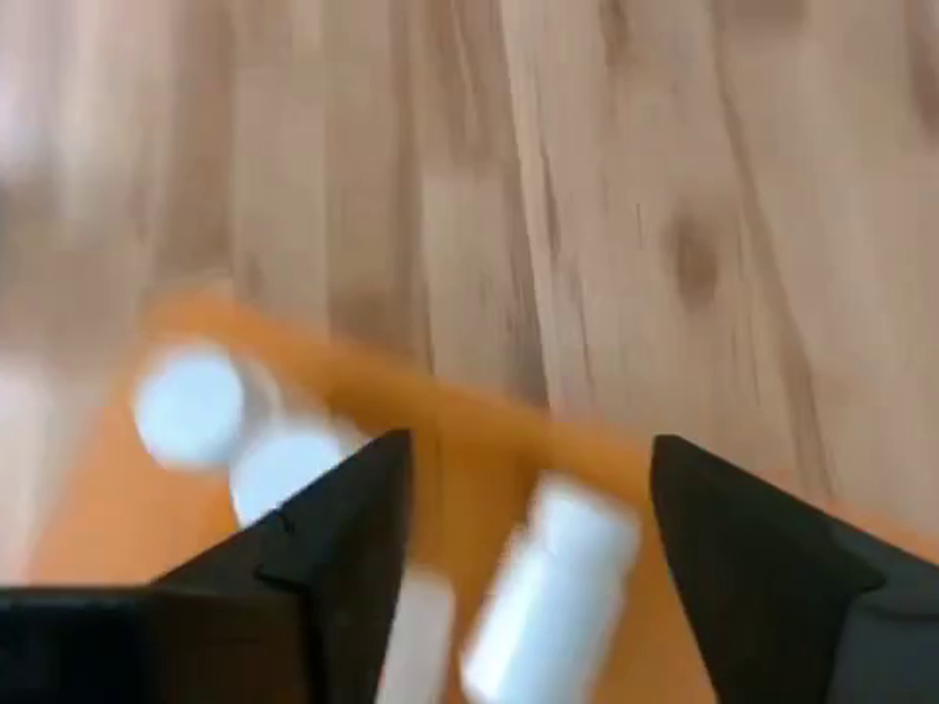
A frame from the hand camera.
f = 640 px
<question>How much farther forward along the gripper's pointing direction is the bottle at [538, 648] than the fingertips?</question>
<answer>Depth-wise, along the approach, the bottle at [538, 648] lies in front of the fingers by 5.5 cm.</answer>
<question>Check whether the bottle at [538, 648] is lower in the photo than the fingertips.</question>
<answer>Yes.</answer>
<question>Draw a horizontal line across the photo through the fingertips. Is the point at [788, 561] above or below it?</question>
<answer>The point at [788, 561] appears below the fingertips in the photo.</answer>
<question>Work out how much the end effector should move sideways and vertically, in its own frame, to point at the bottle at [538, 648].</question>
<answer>The in-plane displacement from the gripper axis to the bottle at [538, 648] amounts to 0.6 cm to the right and 9.5 cm down.</answer>
